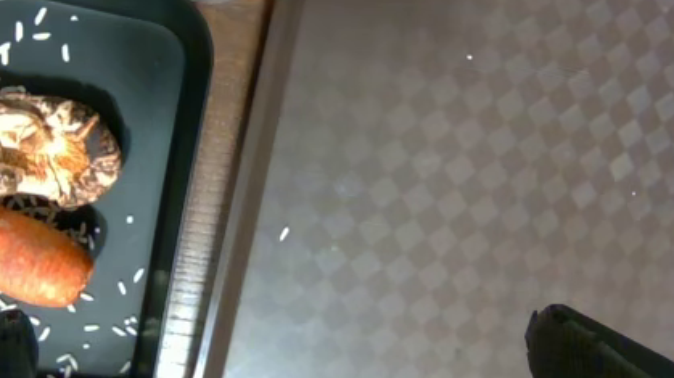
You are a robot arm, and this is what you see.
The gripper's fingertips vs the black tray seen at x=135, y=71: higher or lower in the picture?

lower

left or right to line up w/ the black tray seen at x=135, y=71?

left

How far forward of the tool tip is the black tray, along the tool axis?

14.0 centimeters

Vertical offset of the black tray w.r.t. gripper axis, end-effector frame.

up 0.5 centimeters

